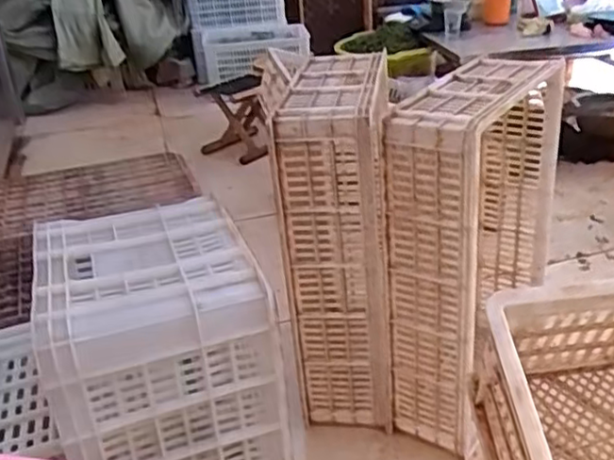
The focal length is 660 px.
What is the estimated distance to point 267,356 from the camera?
2.760 ft

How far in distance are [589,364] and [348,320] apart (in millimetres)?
528

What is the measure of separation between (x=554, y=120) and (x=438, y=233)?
43.7 centimetres

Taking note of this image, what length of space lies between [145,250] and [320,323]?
1.249 feet

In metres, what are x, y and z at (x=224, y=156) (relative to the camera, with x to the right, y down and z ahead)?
(-0.343, -0.308, 2.804)

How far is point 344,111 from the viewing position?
1.028 meters

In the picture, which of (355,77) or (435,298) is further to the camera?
(355,77)

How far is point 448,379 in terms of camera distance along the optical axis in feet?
3.758

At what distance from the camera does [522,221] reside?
142.4cm

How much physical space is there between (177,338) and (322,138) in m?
0.388

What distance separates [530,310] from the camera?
23.97 inches

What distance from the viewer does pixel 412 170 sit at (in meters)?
1.001

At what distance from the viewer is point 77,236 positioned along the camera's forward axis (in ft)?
3.202

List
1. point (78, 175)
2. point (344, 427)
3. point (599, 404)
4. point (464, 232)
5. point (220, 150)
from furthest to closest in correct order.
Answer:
1. point (220, 150)
2. point (78, 175)
3. point (344, 427)
4. point (464, 232)
5. point (599, 404)

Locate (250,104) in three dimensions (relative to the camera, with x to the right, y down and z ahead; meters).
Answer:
(-0.235, -0.529, 2.821)

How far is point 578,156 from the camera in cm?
266.7

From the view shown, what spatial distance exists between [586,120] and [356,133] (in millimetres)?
1911

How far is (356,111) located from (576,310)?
0.502 metres

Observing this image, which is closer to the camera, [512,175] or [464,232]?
[464,232]

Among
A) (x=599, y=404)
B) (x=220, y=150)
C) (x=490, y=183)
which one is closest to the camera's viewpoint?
(x=599, y=404)

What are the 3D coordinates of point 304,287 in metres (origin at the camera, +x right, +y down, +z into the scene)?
(-0.004, 0.101, 1.174)

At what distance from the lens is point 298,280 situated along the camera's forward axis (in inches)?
45.80
